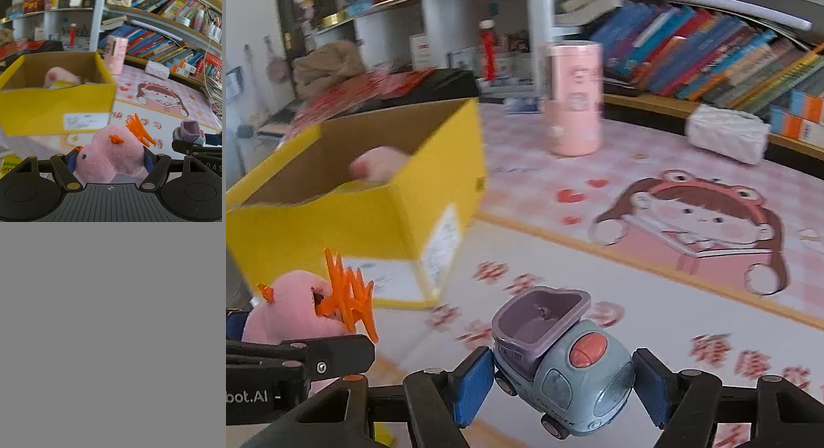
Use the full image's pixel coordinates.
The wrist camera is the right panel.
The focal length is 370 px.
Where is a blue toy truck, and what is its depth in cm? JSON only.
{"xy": [569, 379], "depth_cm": 11.2}
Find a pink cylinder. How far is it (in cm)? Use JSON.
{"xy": [574, 97], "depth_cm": 44.4}
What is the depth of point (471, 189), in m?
0.38
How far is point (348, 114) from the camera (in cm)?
63.6
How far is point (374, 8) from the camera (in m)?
0.79
